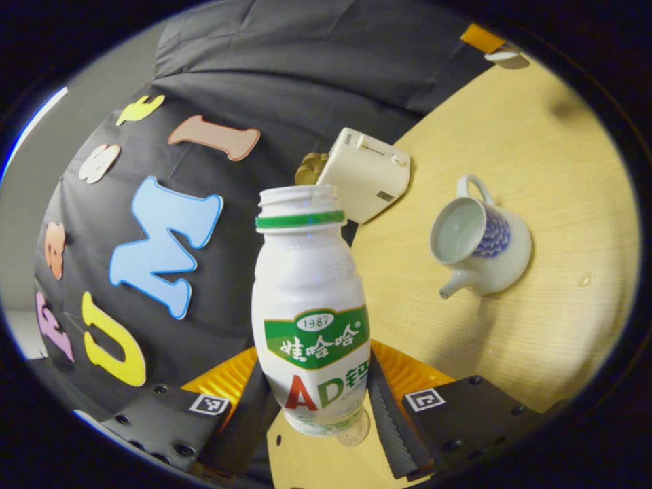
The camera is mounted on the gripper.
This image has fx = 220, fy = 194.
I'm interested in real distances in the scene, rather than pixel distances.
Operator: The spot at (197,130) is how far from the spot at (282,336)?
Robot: around 781 mm
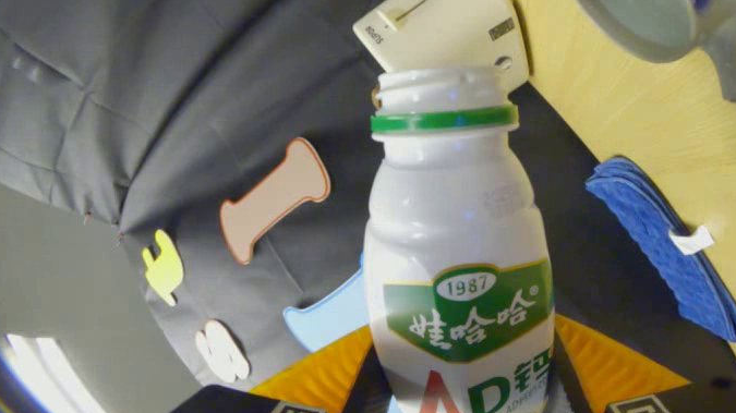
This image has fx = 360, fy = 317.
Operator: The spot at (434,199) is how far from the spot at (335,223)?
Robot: around 557 mm
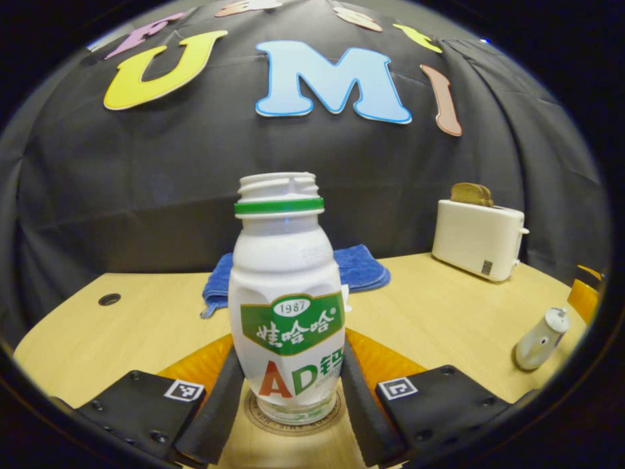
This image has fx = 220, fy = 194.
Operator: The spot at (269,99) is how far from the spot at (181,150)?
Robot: around 215 mm
